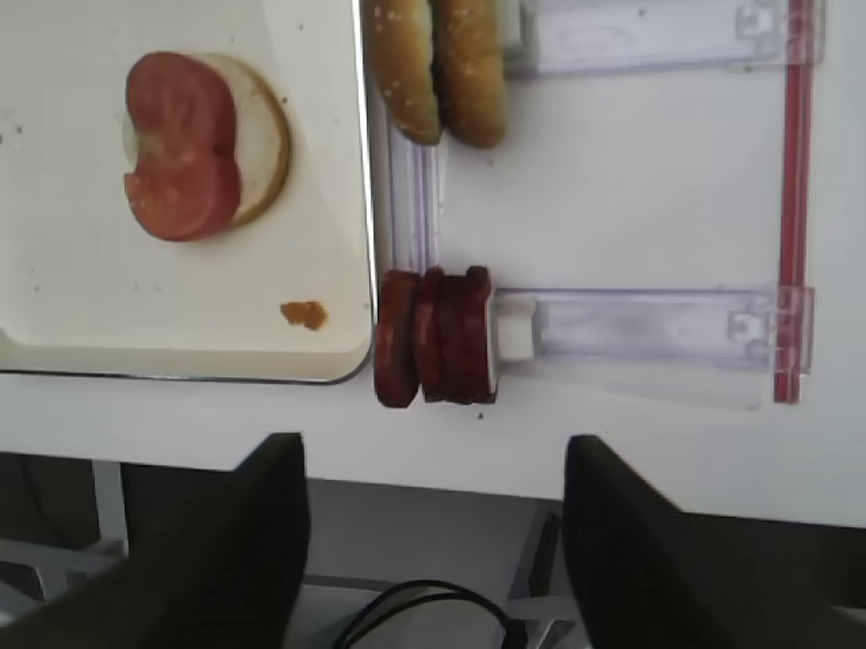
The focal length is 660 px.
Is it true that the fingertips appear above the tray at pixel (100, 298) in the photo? No.
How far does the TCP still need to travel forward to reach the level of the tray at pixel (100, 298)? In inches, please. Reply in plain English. About 9.6 inches along the axis.
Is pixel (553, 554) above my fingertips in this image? No.
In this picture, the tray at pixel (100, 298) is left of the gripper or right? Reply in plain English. Hmm, left.
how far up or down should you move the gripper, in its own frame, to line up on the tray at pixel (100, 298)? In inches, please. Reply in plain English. It's 2.6 inches down.
